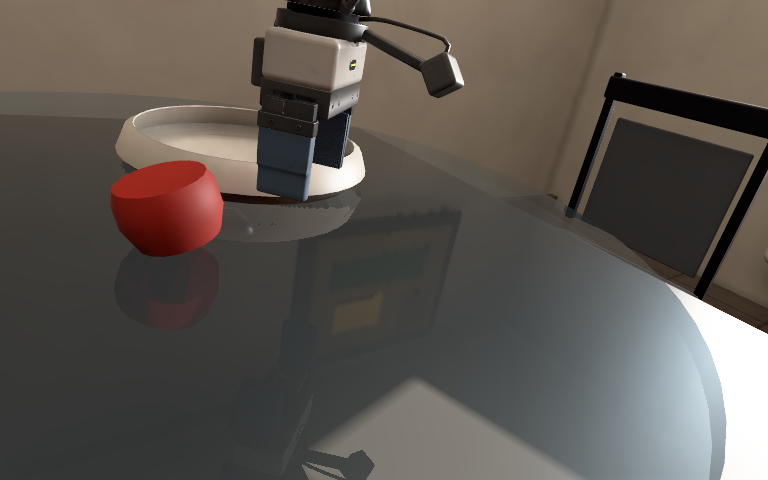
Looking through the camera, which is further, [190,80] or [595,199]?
[190,80]

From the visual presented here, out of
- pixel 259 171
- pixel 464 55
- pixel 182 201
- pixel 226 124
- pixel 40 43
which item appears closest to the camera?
pixel 259 171

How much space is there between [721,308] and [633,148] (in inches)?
60.87

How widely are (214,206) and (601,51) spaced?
3211mm

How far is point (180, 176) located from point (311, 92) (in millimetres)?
160

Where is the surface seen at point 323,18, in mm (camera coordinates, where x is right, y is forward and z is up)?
(-42, 342, 153)

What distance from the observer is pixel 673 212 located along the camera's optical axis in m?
1.257

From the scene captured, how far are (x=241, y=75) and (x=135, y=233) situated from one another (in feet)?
5.536

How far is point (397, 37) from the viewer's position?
7.414 feet

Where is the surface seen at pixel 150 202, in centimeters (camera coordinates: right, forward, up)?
(-18.9, 40.2, 3.0)

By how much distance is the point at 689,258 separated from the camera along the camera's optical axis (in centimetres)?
123.7

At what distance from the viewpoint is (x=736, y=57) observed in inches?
98.04

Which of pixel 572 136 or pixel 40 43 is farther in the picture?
pixel 572 136

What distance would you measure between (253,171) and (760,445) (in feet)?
1.833

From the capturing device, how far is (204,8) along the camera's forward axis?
1.763 m

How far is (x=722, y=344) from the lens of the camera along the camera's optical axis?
23.17 inches

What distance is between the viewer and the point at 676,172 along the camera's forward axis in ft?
4.074

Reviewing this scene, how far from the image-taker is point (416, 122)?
8.323 feet

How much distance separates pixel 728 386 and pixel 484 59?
7.825ft

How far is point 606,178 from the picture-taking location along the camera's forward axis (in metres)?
1.391

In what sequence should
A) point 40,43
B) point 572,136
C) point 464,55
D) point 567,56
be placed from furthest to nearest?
point 572,136 → point 567,56 → point 464,55 → point 40,43

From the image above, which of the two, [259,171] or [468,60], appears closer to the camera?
[259,171]

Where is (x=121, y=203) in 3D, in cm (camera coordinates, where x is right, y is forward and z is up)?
(-21.6, 40.7, 3.0)
